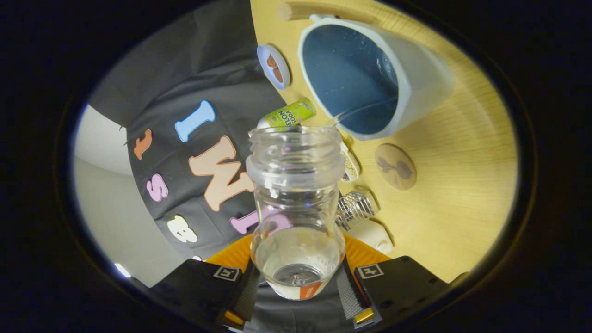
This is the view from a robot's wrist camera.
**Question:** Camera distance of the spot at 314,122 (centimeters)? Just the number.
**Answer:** 42.2

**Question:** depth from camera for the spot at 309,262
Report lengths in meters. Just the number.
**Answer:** 0.081

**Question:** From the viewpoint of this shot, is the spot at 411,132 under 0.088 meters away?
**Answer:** no

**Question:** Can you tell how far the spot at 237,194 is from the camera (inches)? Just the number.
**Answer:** 29.6

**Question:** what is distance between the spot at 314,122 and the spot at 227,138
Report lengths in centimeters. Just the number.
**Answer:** 52.5

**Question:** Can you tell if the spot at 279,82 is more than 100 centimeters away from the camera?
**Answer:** no

